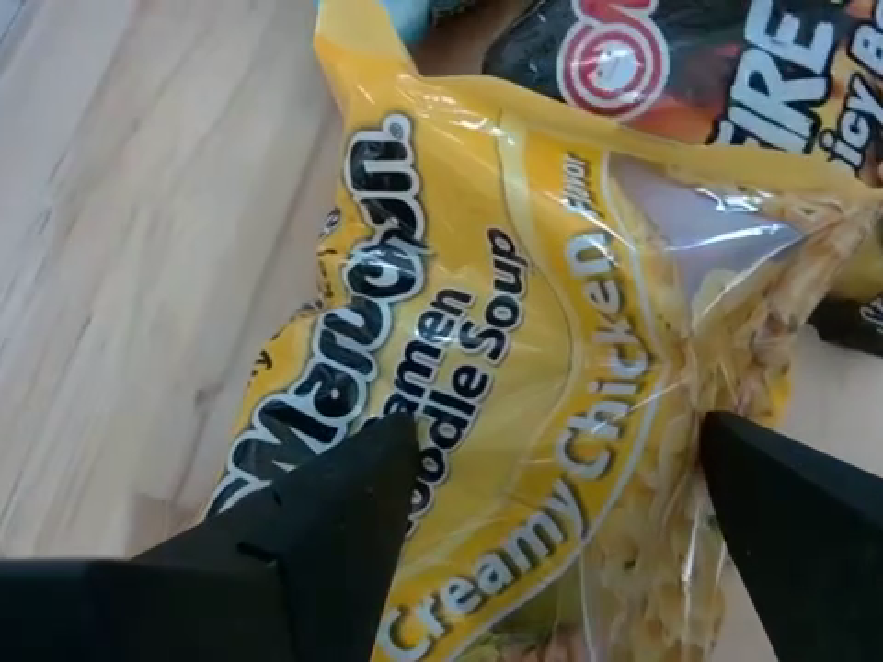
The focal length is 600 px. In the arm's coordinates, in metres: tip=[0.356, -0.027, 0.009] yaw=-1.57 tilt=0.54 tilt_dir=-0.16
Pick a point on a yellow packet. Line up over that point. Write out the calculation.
Yellow packet: pixel (455, 368)
Where the gripper would land: (553, 439)
Offset right in the picture: about -0.018 m
Offset up in the picture: about 0.011 m
Picture right, in the arm's axes = (cos(yaw), sin(yaw)) = (cos(-1.57), sin(-1.57)) = (0.001, -1.000)
Picture up, in the arm's axes = (-sin(yaw), cos(yaw)) = (1.000, 0.001)
Move = offset right * picture right + offset up * picture up = -0.018 * (0.001, -1.000) + 0.011 * (1.000, 0.001) = (0.011, 0.018) m
New position = tip + move = (0.356, -0.027) + (0.011, 0.018) = (0.367, -0.009) m
Distance to move = sqrt(0.011^2 + 0.018^2) = 0.021 m
Already lined up (within 0.02 m)? 0.021 >= 0.02, so no
